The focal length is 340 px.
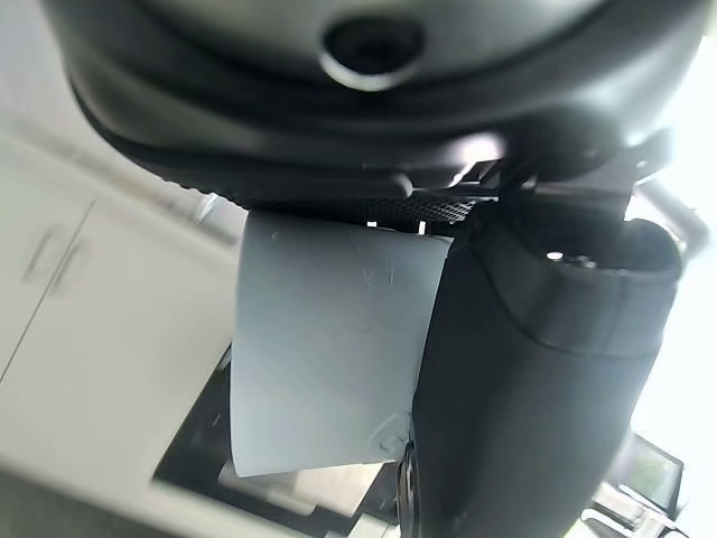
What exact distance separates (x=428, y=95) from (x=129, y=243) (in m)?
1.005

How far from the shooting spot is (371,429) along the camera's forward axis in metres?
0.092

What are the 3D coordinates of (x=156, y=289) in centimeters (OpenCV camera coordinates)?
(-55.2, 1.7, 86.0)

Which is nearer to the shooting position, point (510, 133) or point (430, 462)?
point (510, 133)

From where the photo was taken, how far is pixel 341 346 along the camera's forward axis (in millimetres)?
89

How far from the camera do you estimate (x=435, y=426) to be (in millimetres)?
83

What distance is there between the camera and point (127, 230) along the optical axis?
83.6 centimetres

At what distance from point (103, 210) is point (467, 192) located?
101.7cm

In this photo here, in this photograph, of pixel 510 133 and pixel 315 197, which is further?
pixel 315 197

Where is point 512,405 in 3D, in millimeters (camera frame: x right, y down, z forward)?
(25, 22, 62)

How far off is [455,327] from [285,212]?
0.051m

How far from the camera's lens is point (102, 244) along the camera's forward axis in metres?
0.830

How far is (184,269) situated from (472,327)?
94.6 cm

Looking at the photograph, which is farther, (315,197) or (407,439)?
(407,439)

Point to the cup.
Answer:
[331,335]

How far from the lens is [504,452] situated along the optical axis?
66 millimetres

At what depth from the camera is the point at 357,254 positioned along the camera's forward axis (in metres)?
0.090

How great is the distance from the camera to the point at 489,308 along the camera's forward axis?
64 mm
